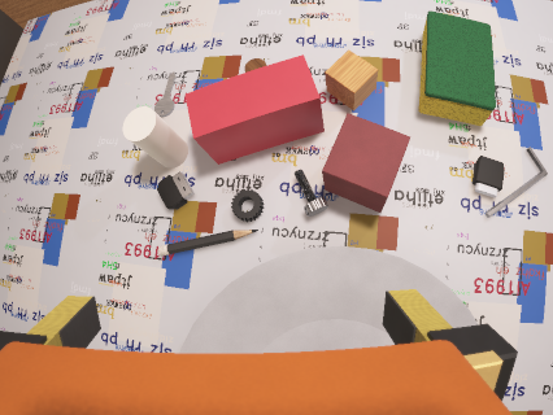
I'd like the distance from the camera to the gear seen at column 244, row 197. No need to be exact.
32 cm

What's the z-distance of the bolt seen at column 310, row 196 from the camera? No need to be exact.
31 cm

For this image, determine the depth of the cube seen at column 351, row 79. No need to be exact.
30 cm

Which is the closer of the two, the block seen at column 364, row 162 or the pencil seen at column 203, row 241?
The block

